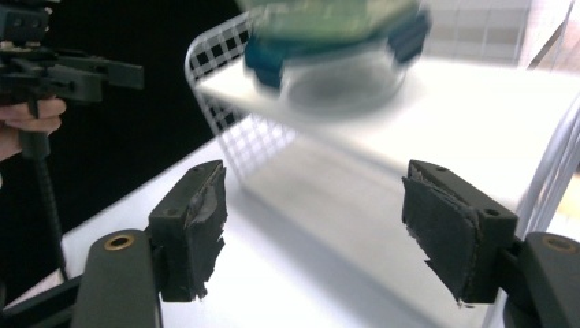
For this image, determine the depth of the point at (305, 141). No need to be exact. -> ~570 mm
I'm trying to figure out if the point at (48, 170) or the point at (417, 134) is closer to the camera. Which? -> the point at (417, 134)
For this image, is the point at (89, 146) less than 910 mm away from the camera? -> no
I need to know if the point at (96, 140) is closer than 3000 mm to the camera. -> yes
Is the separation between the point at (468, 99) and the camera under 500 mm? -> yes
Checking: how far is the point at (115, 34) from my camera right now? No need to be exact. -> ~1056 mm
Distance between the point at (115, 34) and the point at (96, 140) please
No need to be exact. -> ~415 mm
